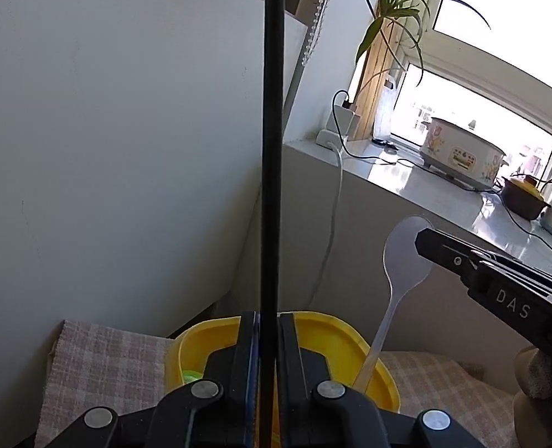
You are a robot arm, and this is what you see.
**Question:** Compare the depth of the point at x=30, y=16 and the point at x=300, y=361; which is closer to the camera?
**Answer:** the point at x=300, y=361

**Question:** Compare the depth of the point at x=433, y=145 and the point at x=95, y=403; which is closer to the camera?
**Answer:** the point at x=95, y=403

**Question:** Kindly provide the distance between the point at x=95, y=403 and the point at x=79, y=341.
**Answer:** 7.2 centimetres

**Question:** Tell me how far into the scene the point at x=112, y=173 sits, measured from the camera.
**Answer:** 28.5 centimetres

**Question:** How far does the point at x=112, y=173 sit from the point at x=433, y=145?
**Answer:** 87.5 centimetres

